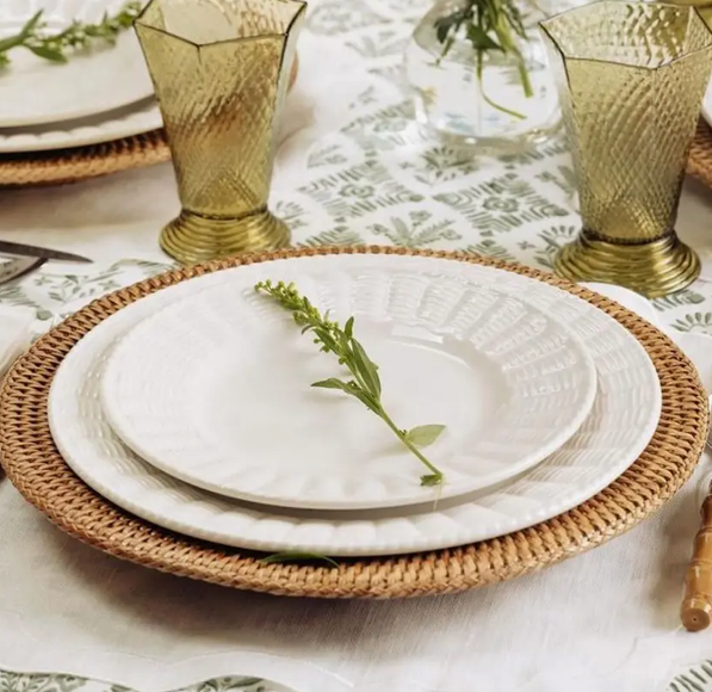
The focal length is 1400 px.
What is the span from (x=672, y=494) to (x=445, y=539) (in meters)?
0.13

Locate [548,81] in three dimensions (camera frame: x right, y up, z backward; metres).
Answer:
(0.16, 0.22, -1.19)

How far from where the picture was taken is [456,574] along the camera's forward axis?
64cm

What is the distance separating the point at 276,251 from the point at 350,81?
0.45m

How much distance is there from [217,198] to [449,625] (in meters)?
0.46

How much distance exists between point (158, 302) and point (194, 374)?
3.1 inches

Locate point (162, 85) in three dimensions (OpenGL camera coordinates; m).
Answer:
(-0.14, 0.19, -1.00)

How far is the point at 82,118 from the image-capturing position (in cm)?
113

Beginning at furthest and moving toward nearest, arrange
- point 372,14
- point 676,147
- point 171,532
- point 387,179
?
1. point 372,14
2. point 387,179
3. point 676,147
4. point 171,532

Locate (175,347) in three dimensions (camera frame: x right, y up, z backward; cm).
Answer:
(-11, 0, -82)

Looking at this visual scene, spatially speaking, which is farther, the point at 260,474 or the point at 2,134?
the point at 2,134

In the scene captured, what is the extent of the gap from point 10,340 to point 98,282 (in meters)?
0.13

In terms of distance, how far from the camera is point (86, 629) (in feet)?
2.23

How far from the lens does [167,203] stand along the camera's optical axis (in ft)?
3.71

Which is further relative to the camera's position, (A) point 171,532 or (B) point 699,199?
(B) point 699,199

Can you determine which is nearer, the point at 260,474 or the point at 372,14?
the point at 260,474

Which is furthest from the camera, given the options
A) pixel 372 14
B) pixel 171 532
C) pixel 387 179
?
pixel 372 14

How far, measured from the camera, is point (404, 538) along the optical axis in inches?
25.6

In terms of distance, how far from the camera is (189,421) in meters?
0.76

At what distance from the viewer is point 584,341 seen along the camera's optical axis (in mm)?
808

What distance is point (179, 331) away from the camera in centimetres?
83

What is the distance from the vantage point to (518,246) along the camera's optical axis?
106cm

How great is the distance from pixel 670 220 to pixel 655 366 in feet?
0.76
